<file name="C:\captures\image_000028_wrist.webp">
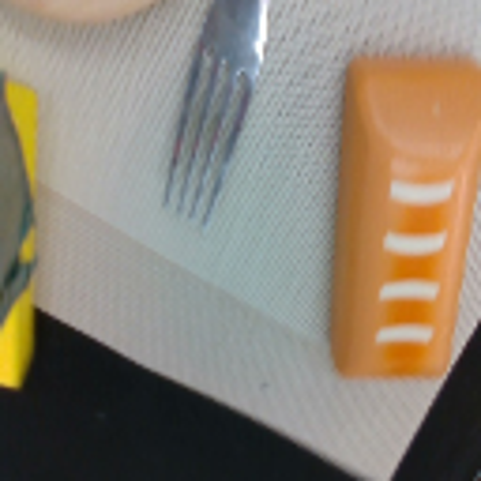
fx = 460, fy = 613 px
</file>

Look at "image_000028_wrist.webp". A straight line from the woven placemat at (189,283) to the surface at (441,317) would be 102 mm long.
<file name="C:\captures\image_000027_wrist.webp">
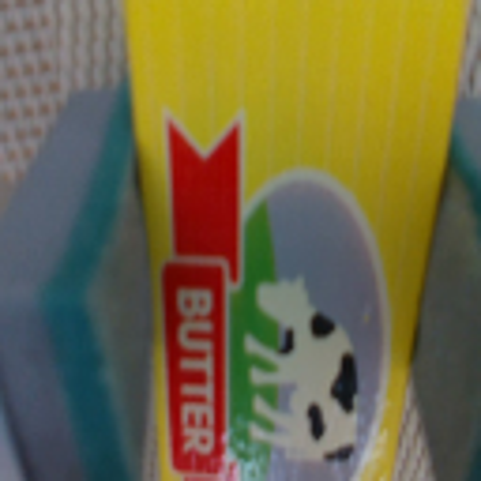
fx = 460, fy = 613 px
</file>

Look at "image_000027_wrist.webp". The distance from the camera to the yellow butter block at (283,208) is 62 mm.
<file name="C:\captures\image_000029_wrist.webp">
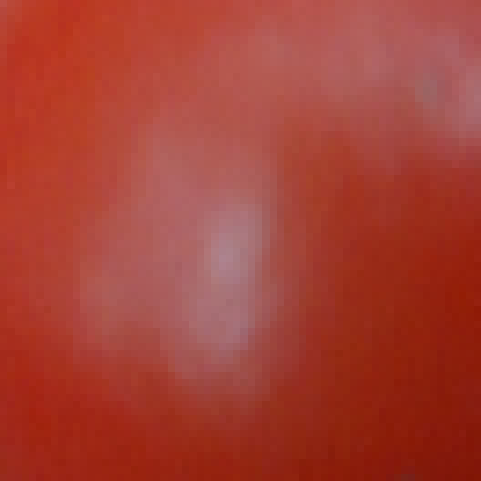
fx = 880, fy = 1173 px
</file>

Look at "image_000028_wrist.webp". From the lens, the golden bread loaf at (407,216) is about 163 mm away.
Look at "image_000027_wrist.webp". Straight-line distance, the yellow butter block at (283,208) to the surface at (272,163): 5 mm.
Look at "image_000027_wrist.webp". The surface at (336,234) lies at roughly 64 mm from the camera.
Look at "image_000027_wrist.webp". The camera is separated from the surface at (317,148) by 60 mm.
